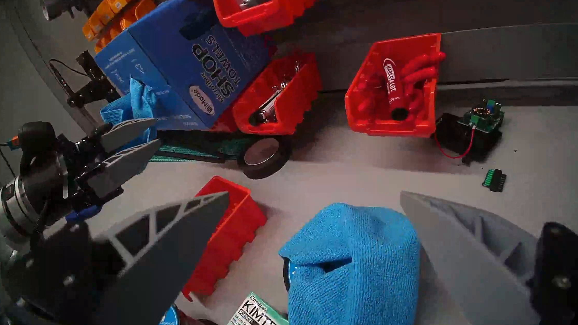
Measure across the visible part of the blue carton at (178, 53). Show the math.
True span ≈ 17.9 cm
Edges: (142, 18), (230, 103)
Apparent span = √((230 - 142)² + (103 - 18)²) = 122 px
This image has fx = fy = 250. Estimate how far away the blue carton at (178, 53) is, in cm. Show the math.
Depth = focal length · true span / apparent span = 250 · 17.9 / 122 = 36.7 cm
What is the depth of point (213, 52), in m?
0.389
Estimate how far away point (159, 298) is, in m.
0.061
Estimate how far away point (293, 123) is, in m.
0.414
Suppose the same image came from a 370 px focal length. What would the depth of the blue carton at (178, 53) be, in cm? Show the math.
Depth = focal length · true span / apparent span = 370 · 17.9 / 122 = 54.3 cm
